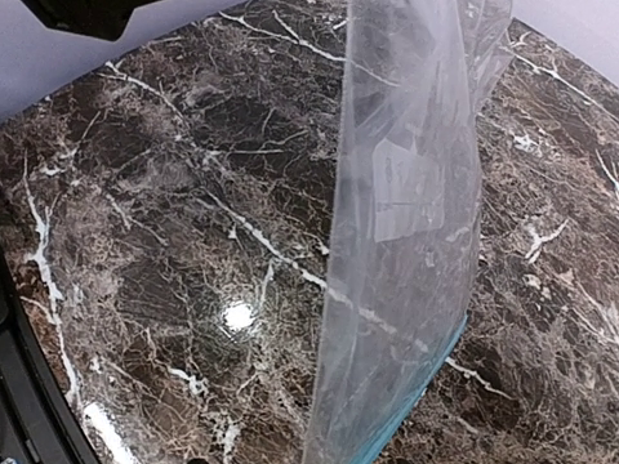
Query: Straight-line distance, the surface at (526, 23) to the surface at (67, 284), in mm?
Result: 662 millimetres
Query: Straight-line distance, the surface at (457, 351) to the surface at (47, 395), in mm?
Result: 294 millimetres
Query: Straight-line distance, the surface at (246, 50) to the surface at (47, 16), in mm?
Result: 404 millimetres
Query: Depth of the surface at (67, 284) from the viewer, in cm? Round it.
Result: 31 centimetres
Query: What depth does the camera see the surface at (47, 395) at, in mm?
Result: 263 millimetres
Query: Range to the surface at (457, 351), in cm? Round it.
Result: 29 centimetres
